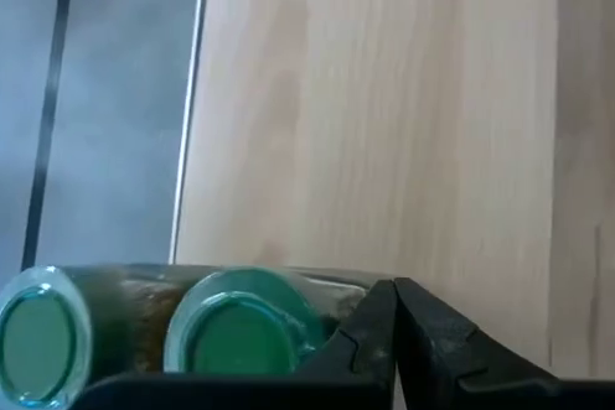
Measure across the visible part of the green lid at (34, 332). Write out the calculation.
Physical size ~ 3.1 cm
Edges: (34, 289), (34, 401)
Apparent size = 401 - 289 = 112 px
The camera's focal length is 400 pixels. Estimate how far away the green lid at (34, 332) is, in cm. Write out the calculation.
Distance = focal length * physical size / apparent size = 400 * 3.1 / 112 = 11.1 cm
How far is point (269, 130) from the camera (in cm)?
22.1
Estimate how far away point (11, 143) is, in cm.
143.4
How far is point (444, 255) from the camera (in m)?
0.184
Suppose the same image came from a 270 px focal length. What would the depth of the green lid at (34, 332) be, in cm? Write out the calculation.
Distance = focal length * physical size / apparent size = 270 * 3.1 / 112 = 7.5 cm
